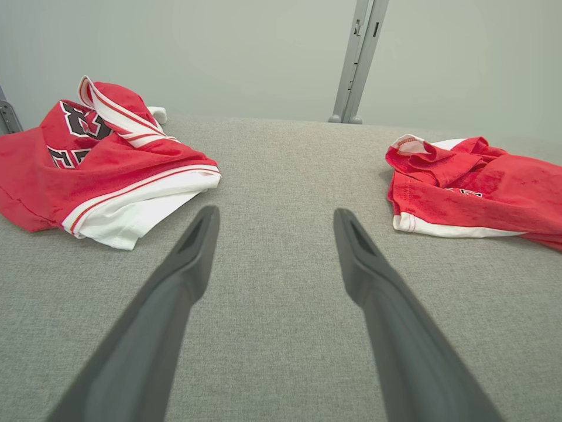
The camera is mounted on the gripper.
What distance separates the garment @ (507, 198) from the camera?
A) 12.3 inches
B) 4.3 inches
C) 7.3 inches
A

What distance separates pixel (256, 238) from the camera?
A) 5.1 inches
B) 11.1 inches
B

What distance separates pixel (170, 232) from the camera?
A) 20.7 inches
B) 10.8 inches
B

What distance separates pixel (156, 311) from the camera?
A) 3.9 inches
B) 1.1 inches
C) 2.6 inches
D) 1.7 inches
C

